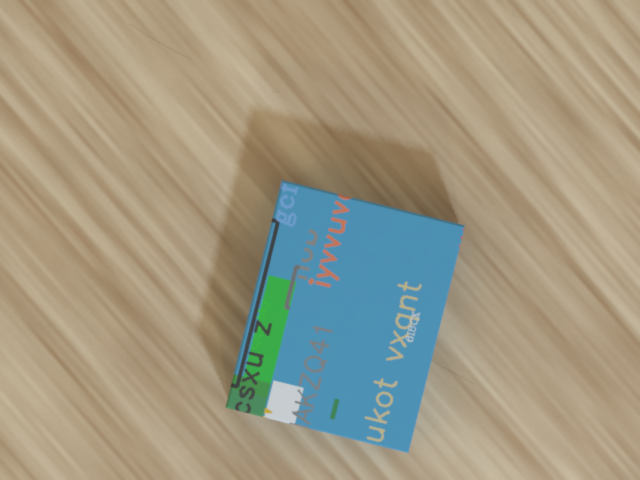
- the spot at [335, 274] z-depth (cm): 63.9
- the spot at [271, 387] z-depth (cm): 64.0
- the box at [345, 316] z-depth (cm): 64.0
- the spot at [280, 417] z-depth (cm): 64.0
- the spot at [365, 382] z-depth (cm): 64.0
